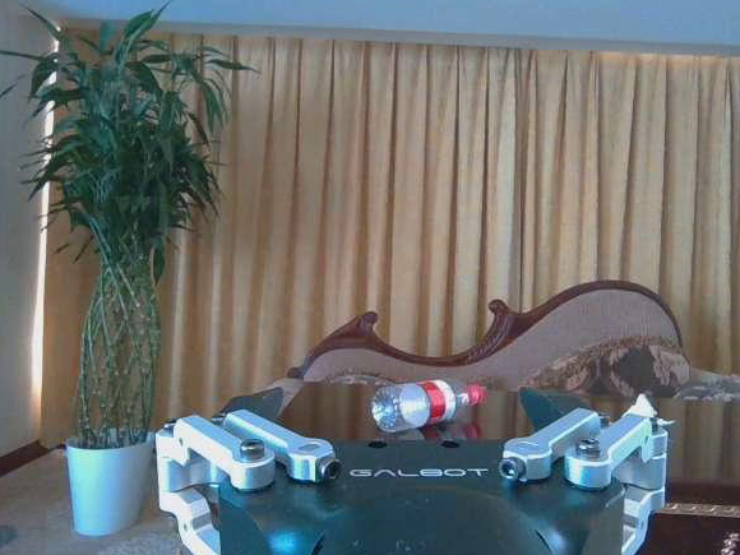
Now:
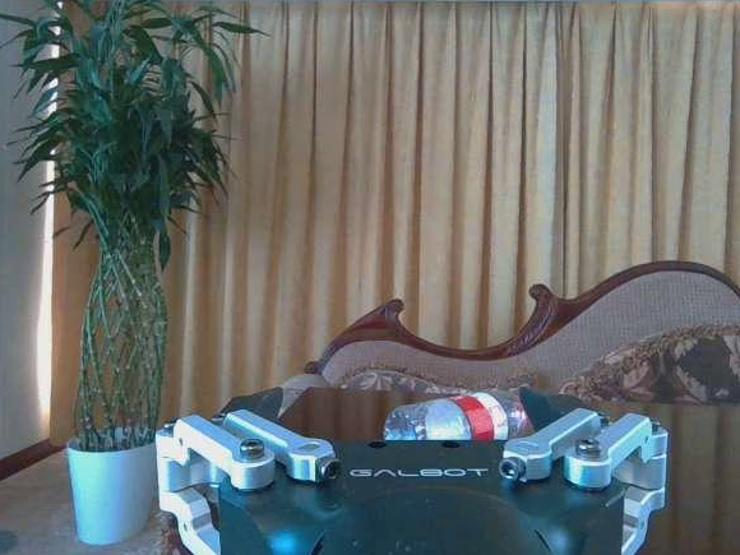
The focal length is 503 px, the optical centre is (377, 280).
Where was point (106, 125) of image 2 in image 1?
[112, 151]
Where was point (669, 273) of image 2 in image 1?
[609, 291]
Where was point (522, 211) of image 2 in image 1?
[484, 233]
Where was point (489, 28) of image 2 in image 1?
[456, 68]
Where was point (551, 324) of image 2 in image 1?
[507, 335]
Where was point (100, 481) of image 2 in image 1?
[97, 477]
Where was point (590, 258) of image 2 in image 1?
[543, 277]
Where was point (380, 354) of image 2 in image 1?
[356, 360]
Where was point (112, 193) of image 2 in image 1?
[115, 212]
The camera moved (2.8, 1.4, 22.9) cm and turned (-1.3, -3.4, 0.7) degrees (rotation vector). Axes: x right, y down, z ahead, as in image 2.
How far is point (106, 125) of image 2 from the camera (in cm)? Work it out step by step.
Match in image 1: (112, 151)
Lens distortion: small
With the camera's turn undone = (112, 151) rotated by (1.3, 3.4, -0.7) degrees = (146, 146)
Parallax in x = 146 - 106 = 40 px
Pixels from centre = 146 - 377 = -231 px
Depth = (focal length * move right - pixels from centre * move ahead) / parallax = (503 * 2.8 - (-231) * 22.9) / 40 = (1408.4 - (-5289.9)) / 40 = 6698.3 / 40 = 167.5 cm
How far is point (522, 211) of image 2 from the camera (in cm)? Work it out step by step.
Match in image 1: (484, 233)
Lens distortion: small
With the camera's turn undone = (484, 233) rotated by (1.3, 3.4, -0.7) degrees = (515, 219)
Parallax in y = 219 - 211 = 8 px, too small to triangulate
Estimated depth ≈ 238.6 cm
